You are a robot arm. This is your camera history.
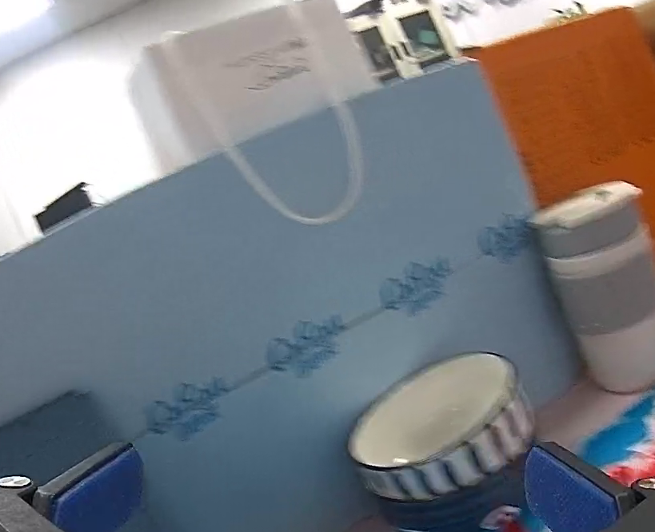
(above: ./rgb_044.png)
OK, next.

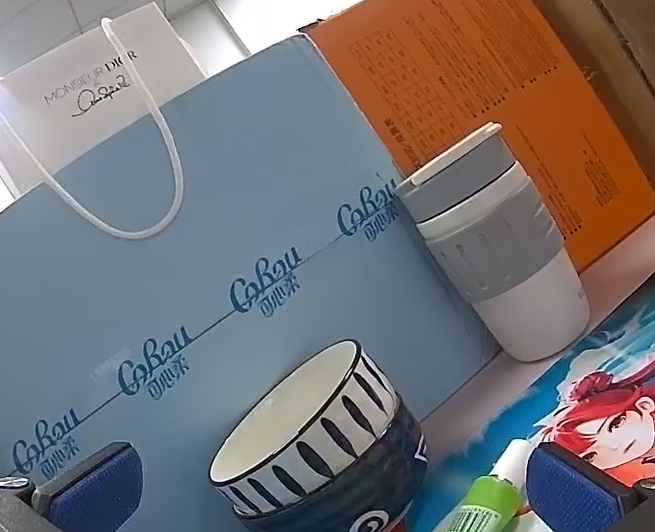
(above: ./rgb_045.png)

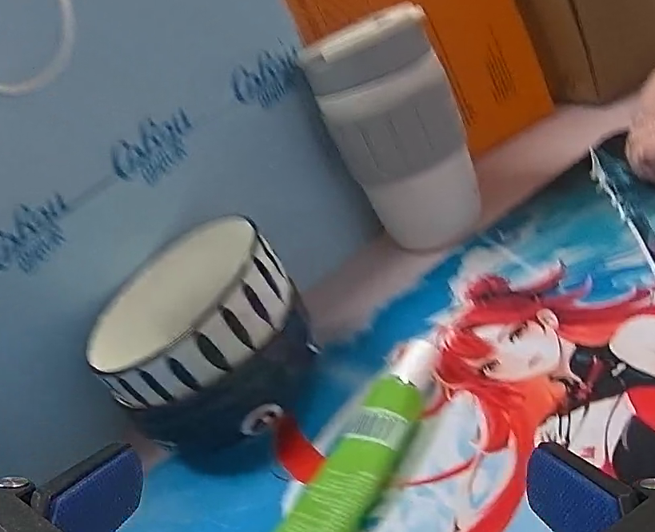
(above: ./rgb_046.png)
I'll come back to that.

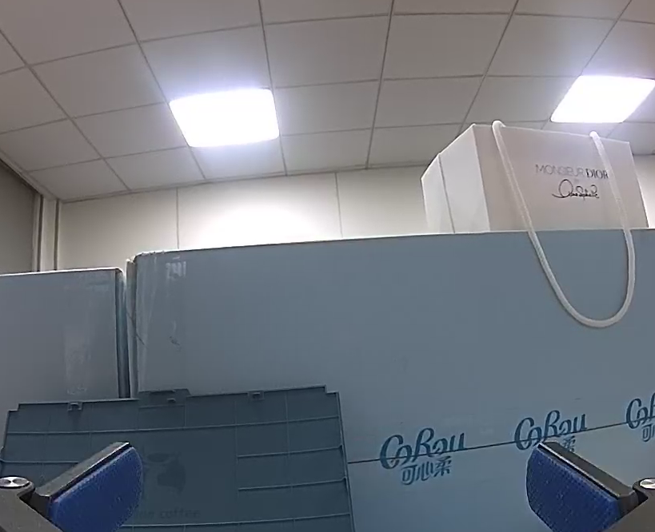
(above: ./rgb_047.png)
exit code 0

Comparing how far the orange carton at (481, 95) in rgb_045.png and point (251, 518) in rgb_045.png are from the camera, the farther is the orange carton at (481, 95) in rgb_045.png.
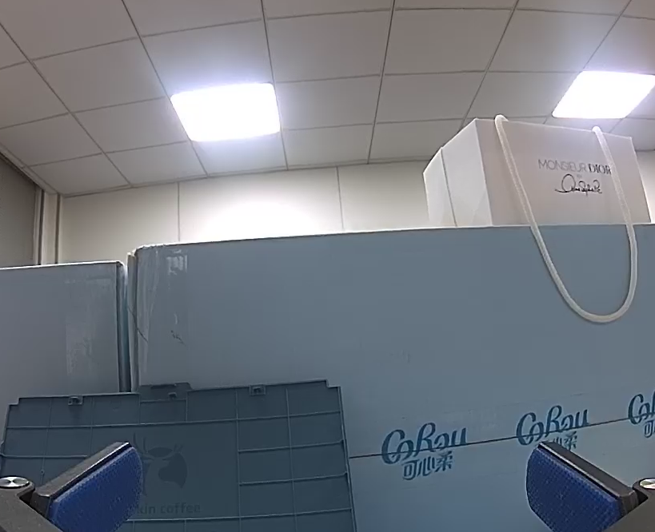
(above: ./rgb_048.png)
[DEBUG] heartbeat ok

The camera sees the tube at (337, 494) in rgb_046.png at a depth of 223mm.
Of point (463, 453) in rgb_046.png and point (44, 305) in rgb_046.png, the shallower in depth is point (463, 453) in rgb_046.png.
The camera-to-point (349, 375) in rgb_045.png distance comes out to 283mm.
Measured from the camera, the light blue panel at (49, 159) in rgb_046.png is 300mm away.
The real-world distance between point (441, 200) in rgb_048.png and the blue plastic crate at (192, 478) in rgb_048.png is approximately 300mm.
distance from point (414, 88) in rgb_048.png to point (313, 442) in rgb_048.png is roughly 3270mm
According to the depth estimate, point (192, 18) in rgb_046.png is 329mm from the camera.
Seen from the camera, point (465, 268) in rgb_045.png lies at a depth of 365mm.
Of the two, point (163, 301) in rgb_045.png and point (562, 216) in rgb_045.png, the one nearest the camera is point (163, 301) in rgb_045.png.
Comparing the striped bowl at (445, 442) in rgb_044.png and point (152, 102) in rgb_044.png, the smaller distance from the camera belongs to the striped bowl at (445, 442) in rgb_044.png.
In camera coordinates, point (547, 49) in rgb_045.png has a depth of 465mm.
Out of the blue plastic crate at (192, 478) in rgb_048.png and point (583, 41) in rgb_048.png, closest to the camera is the blue plastic crate at (192, 478) in rgb_048.png.
